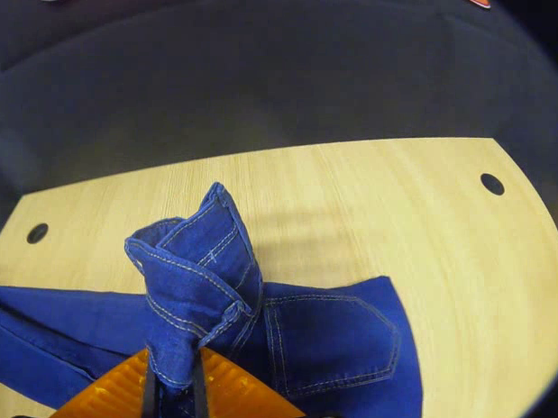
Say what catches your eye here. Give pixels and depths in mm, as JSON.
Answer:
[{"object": "back pocket", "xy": [333, 339], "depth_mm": 267}, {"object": "bunched waist", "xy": [203, 276], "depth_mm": 137}]

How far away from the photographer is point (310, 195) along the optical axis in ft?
1.504

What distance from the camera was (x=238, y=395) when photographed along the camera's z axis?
0.092 meters

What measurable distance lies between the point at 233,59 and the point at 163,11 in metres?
0.116

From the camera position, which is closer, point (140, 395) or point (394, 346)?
point (140, 395)

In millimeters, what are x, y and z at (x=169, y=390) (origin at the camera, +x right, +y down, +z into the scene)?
(-41, 93, 100)

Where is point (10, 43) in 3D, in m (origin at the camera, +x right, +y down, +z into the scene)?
(-0.324, -0.284, 0.205)

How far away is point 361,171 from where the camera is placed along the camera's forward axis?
0.499 m

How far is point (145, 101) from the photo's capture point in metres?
0.368

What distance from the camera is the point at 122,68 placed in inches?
12.18

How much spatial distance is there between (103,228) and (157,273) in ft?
1.203

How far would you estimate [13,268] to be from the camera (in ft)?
1.146

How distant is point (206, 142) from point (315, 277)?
11.79 inches

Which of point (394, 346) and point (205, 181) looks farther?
point (205, 181)

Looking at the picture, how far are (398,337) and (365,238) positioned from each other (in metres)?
0.171

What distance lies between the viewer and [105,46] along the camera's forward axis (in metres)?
0.272

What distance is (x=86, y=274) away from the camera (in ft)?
1.148

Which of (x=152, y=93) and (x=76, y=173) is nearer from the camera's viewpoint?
(x=152, y=93)
